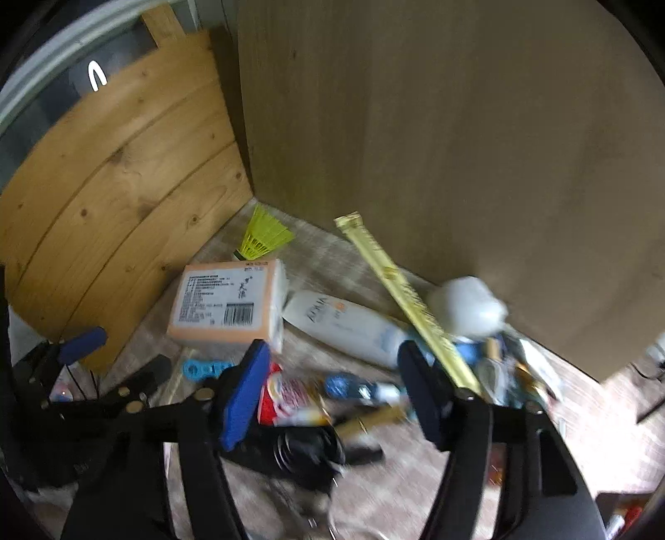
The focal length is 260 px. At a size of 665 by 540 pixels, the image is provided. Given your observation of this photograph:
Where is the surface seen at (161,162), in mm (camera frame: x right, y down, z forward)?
(-199, -133, 228)

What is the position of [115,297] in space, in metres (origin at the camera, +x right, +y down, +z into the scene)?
(-0.269, 0.026, 0.232)

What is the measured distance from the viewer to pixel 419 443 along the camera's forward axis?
18.0cm

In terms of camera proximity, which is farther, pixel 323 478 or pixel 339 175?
pixel 339 175

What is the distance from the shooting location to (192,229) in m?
0.30

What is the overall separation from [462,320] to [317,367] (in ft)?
0.44

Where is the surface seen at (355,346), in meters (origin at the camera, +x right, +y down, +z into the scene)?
(0.020, 0.063, 0.226)

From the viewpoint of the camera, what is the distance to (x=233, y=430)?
0.07 meters

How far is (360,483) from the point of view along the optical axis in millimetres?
167

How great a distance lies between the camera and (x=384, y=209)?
230 mm

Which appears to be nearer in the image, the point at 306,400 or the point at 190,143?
the point at 306,400

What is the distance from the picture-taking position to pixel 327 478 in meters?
0.16

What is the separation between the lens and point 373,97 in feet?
0.53

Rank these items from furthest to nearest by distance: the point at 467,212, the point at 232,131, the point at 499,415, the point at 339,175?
the point at 232,131, the point at 339,175, the point at 467,212, the point at 499,415

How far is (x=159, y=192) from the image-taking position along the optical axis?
0.24 meters

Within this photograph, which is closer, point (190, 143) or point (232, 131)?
point (190, 143)

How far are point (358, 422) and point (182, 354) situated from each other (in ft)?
0.67

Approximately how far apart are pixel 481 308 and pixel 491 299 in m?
0.02

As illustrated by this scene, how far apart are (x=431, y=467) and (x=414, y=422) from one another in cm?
4.9

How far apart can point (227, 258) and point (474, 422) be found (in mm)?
310

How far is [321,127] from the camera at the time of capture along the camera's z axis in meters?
0.21

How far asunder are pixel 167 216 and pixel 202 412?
282 mm

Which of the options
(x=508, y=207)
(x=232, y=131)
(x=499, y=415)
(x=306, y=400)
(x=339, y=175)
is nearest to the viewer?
(x=499, y=415)
